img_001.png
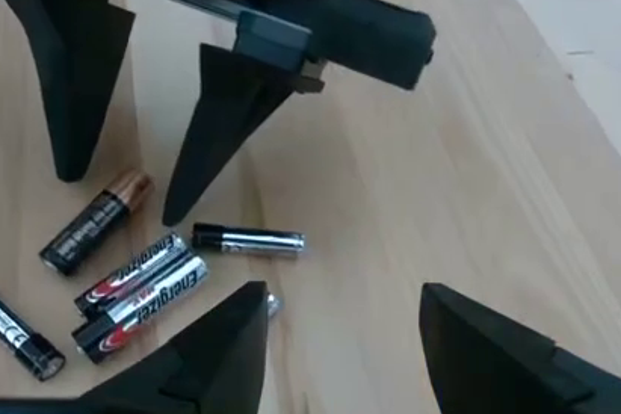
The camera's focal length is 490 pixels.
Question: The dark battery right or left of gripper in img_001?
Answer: left

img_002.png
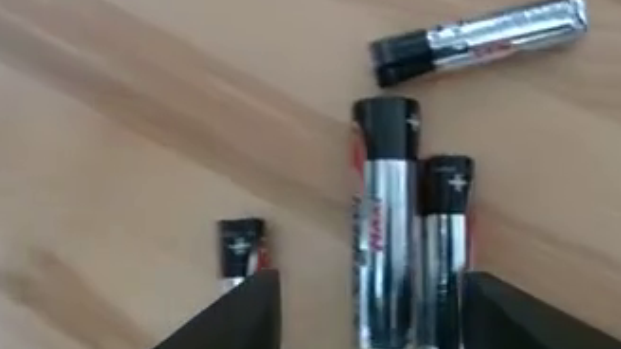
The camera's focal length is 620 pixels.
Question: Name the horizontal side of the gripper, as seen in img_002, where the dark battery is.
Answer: right

